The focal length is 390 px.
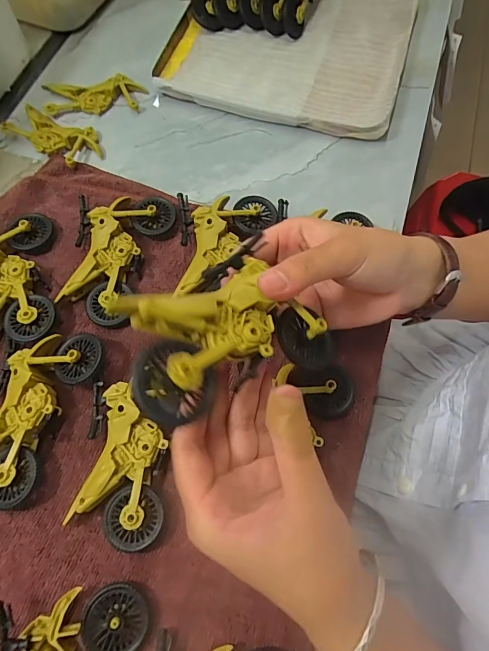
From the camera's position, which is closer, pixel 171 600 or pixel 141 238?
pixel 171 600

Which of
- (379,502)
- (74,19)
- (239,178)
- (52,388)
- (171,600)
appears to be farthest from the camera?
(74,19)

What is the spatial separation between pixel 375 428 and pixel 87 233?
0.991ft

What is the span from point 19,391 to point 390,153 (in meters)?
0.373

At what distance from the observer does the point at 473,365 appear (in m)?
0.307

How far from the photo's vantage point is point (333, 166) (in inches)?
14.41

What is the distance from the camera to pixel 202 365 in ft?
0.538

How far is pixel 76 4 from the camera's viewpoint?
40.6cm

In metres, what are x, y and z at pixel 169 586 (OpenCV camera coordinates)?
(-0.045, 0.158, 0.235)

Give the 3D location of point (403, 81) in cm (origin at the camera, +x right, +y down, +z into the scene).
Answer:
(16.7, -25.6, 40.8)

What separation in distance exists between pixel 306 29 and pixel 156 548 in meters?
0.514

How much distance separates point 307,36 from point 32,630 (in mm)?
560

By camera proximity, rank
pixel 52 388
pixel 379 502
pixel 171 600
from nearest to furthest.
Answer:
1. pixel 171 600
2. pixel 52 388
3. pixel 379 502

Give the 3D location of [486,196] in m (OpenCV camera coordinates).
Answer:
(0.411, -0.218, 0.660)

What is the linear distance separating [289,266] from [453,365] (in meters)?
0.258

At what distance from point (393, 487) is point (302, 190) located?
268 mm

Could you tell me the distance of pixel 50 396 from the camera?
26.1cm

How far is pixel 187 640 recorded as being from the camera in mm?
226

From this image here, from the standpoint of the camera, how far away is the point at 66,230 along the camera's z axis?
0.330m

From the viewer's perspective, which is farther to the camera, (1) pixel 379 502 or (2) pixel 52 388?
(1) pixel 379 502

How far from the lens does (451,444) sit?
0.297 m

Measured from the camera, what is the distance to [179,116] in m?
0.386

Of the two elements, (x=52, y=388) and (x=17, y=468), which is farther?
(x=52, y=388)
